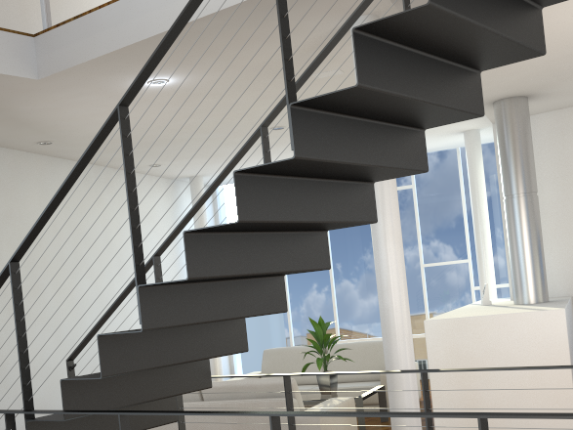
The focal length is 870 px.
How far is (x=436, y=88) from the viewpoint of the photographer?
9.93 ft

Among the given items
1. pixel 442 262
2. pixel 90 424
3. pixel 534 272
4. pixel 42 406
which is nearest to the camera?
pixel 90 424

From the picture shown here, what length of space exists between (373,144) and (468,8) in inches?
24.4

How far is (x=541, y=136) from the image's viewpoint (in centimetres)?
664

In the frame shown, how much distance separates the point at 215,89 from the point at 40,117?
1.20 m

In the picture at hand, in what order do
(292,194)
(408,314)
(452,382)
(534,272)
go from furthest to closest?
1. (534,272)
2. (452,382)
3. (408,314)
4. (292,194)

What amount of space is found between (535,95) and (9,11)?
159 inches

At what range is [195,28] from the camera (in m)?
4.30

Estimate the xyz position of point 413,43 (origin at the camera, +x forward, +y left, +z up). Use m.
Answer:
(2.84, -0.40, 0.54)

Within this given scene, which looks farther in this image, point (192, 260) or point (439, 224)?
point (439, 224)

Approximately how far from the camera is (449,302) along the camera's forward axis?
30.6 ft

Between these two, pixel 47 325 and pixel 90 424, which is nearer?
pixel 90 424

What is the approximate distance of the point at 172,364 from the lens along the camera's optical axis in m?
3.54

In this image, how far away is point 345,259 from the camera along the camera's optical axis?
972 cm

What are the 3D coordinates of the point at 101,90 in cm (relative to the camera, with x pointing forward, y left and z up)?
(522, 112, 75)

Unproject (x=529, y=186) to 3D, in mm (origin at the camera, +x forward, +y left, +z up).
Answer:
(5835, -1578, 179)

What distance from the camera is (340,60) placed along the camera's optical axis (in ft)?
17.1

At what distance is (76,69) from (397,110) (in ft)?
7.60

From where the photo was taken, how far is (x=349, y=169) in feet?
10.2

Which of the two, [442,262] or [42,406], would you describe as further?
[442,262]

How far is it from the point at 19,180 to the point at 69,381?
363cm

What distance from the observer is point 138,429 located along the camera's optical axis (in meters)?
3.98

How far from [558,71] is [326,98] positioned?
3.01 meters
